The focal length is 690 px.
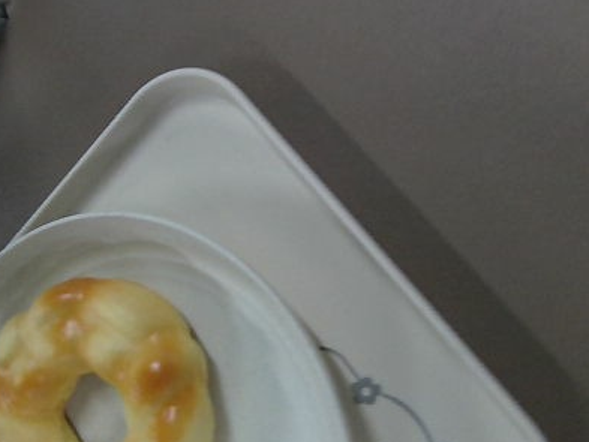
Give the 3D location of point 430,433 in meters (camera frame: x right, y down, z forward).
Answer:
(0.045, 0.071, 0.235)

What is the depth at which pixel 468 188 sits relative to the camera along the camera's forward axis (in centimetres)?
23.4

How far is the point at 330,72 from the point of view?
0.256 m

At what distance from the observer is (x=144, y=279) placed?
277 millimetres

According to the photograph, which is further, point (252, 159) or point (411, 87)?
point (252, 159)

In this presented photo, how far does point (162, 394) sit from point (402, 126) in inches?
4.97

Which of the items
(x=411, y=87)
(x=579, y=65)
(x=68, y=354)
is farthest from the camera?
(x=68, y=354)

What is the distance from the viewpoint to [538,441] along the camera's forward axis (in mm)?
219

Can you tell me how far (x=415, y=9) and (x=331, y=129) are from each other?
0.052m

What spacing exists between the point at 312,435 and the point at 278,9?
158 mm

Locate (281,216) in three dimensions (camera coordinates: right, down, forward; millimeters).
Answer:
(-5, -2, 261)

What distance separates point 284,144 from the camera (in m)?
0.256

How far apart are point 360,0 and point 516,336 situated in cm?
13.0

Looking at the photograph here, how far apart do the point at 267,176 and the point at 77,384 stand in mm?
116

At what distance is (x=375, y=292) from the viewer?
24.5 cm

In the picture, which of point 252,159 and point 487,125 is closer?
point 487,125

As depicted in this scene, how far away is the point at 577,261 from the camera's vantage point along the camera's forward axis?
219mm

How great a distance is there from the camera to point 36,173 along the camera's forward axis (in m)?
0.314

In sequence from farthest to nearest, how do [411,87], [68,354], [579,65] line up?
[68,354], [411,87], [579,65]

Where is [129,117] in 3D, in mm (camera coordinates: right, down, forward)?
(-68, -43, 285)

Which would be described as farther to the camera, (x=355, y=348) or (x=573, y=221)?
(x=355, y=348)

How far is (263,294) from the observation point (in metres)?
0.252

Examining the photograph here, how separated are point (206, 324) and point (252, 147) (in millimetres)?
70
